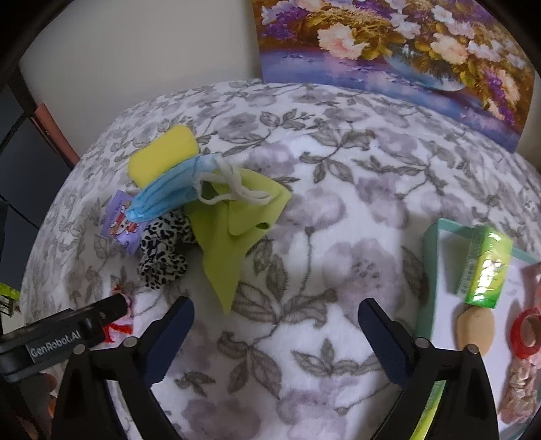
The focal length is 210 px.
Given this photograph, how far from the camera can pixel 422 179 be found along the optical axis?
0.599 feet

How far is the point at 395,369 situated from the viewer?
61 millimetres

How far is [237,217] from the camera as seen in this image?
0.478ft

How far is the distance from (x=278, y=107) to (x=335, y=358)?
323 mm

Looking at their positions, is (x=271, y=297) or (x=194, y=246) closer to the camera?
(x=271, y=297)

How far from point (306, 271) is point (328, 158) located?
0.126m

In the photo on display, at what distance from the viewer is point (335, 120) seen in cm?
24.2

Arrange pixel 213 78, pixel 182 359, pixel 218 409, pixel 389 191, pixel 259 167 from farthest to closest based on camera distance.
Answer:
pixel 213 78 > pixel 259 167 > pixel 389 191 > pixel 182 359 > pixel 218 409

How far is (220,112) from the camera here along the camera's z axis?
0.291 m

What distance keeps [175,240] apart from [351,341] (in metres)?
0.155

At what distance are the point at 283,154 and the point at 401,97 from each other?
0.923 ft

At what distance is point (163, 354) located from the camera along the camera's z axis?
67mm

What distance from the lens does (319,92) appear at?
0.284 metres

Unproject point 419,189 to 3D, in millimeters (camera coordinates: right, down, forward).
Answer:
(154, -52, 177)

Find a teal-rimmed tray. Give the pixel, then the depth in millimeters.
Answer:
(429, 264), 130 millimeters

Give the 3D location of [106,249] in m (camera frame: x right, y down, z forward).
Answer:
(-0.211, 0.014, 0.199)

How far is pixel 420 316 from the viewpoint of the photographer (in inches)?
4.85
